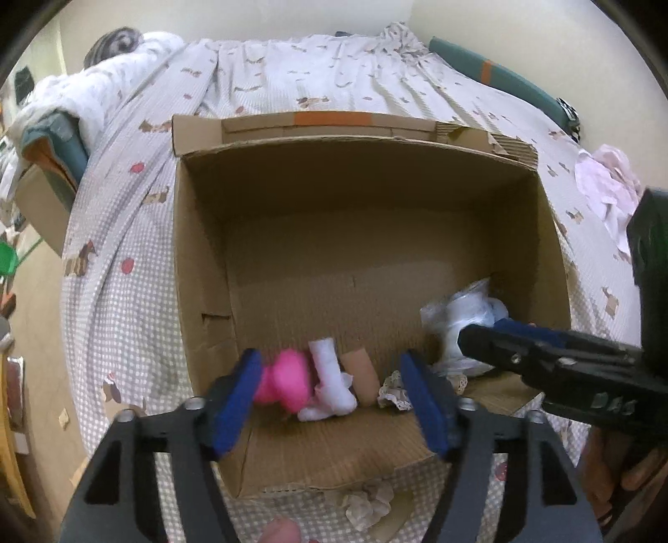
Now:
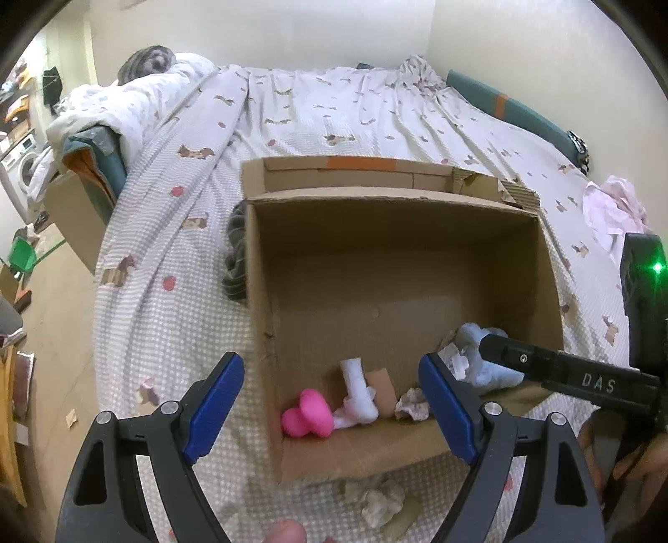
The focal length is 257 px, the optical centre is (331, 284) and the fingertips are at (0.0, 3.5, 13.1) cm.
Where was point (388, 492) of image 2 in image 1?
[374, 493]
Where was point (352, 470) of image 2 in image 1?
[324, 479]
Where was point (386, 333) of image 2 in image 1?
[365, 305]
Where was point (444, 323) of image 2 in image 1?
[434, 291]
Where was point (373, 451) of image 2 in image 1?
[350, 453]
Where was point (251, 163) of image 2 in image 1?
[192, 119]
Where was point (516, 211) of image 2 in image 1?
[512, 163]
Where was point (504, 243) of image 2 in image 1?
[498, 201]
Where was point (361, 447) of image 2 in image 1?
[337, 446]
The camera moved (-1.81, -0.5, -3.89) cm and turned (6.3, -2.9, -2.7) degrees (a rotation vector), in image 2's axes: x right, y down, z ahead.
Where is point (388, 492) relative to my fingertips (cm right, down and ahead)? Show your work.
In image 1: (374, 493)
Lens distortion: noticeable, but triangulation still works here
Without the rotation = (374, 493) rotated by (-6.3, 2.9, 2.7) degrees = (381, 550)
Parallax in y = 550 - 492 = 58 px
Pixels from centre = 550 - 284 = 266 px
Depth = (focal length × move down - pixels from centre × move ahead) / parallax = (257 × (-0.5) - 266 × (-3.89)) / 58 = (-128.5 - (-1034.74)) / 58 = 906.24 / 58 = 15.6 cm
Right of the camera ≈ 4.7 cm
Down from the camera ≈ 17.1 cm
Offset = (right, down, depth) - fingertips = (4.7, 17.1, 15.6) - (0.0, 3.5, 13.1) = (4.7, 13.6, 2.5) cm
Between the fingers? no
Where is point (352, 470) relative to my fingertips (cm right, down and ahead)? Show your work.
In image 1: (324, 479)
Lens distortion: noticeable, but triangulation still works here
Without the rotation = (324, 479) rotated by (-6.3, 2.9, 2.7) degrees = (326, 527)
Parallax in y = 527 - 470 = 57 px
Pixels from centre = 527 - 284 = 243 px
Depth = (focal length × move down - pixels from centre × move ahead) / parallax = (257 × (-0.5) - 243 × (-3.89)) / 57 = (-128.5 - (-945.27)) / 57 = 816.77 / 57 = 14.3 cm
Right of the camera ≈ 1.5 cm
Down from the camera ≈ 12.9 cm
Offset = (right, down, depth) - fingertips = (1.5, 12.9, 14.3) - (0.0, 3.5, 13.1) = (1.5, 9.4, 1.2) cm
Between the fingers? no
